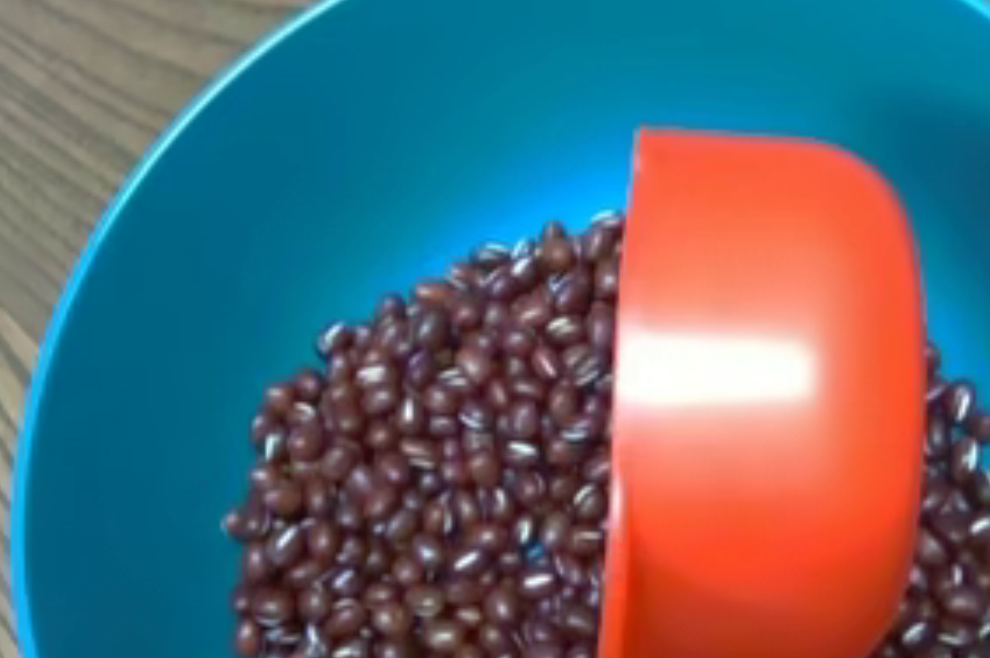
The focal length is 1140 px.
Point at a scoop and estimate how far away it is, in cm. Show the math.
Pixel: (767, 425)
Endpoints: (614, 507), (914, 528)
Size in the image = √((914 - 614)² + (528 - 507)²) = 301 px
True size ≈ 2.8 cm
Depth = focal length × true size / size in the image = 1140 × 2.8 / 301 = 10.6 cm
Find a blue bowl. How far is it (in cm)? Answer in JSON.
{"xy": [425, 117], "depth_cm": 20.3}
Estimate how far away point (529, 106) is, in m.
0.208
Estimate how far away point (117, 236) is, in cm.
17.6
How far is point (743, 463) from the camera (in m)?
0.101
